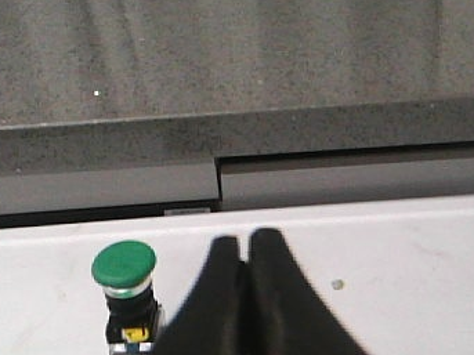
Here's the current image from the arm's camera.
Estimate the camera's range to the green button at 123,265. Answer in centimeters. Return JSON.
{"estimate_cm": 40.1}
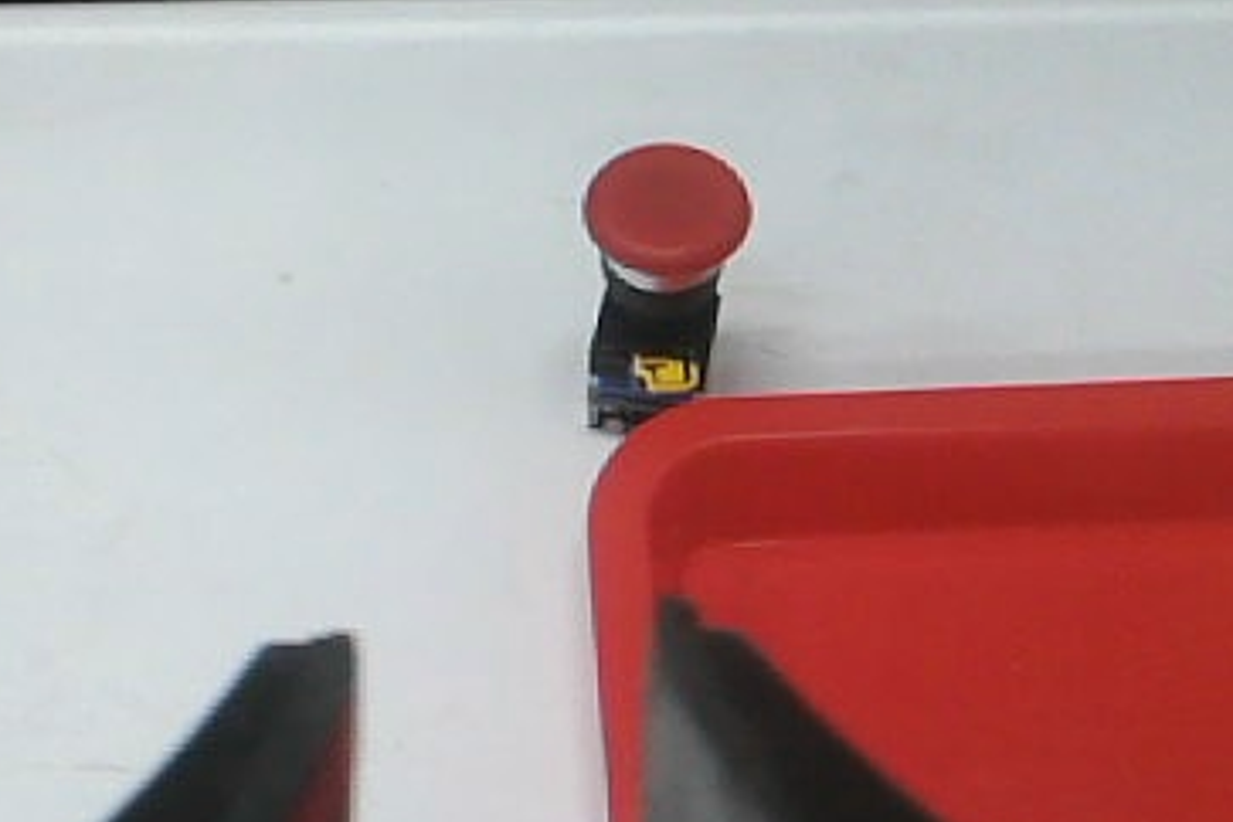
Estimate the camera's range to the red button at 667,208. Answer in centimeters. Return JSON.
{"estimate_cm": 37.9}
